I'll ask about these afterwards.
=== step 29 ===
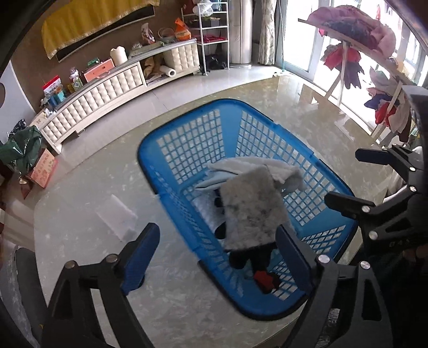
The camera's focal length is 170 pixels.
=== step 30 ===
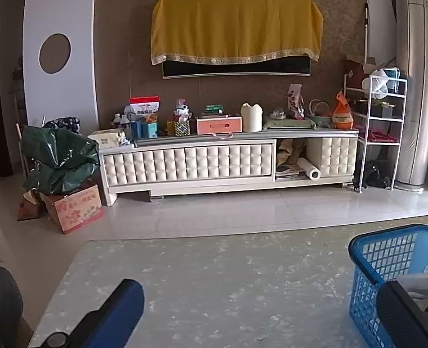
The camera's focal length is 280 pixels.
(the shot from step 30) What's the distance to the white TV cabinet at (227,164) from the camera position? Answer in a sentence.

The distance between the lens and the white TV cabinet at (227,164) is 1.761 m.

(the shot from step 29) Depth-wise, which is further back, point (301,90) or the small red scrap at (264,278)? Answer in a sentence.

Out of point (301,90) and the small red scrap at (264,278), the one further from the camera is point (301,90).

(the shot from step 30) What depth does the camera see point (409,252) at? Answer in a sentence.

The depth at point (409,252) is 0.349 m.

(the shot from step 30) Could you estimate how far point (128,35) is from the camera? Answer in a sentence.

From the lens, point (128,35) is about 1.794 m away.

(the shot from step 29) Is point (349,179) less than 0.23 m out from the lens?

no

